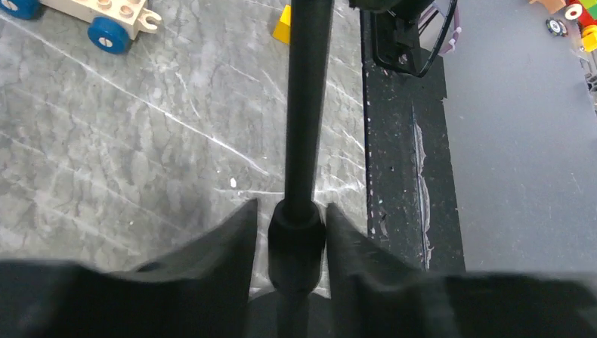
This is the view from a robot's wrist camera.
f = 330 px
nearest to cam (the spot at pixel 236,330|the spot at pixel 518,85)	The spot at pixel 236,330.
nearest to cam (the spot at pixel 430,125|the spot at pixel 582,212)	The spot at pixel 430,125.
nearest to cam (the spot at pixel 265,124|the spot at pixel 471,204)	The spot at pixel 265,124.
direct distance the spot at pixel 430,125–the spot at pixel 273,56	20.3 centimetres.
d(the spot at pixel 236,330, the spot at pixel 582,212)	56.7 centimetres.
the spot at pixel 273,56 observed depth	33.5 centimetres.
distance the spot at pixel 518,85 to the spot at pixel 265,124	43.4 centimetres.
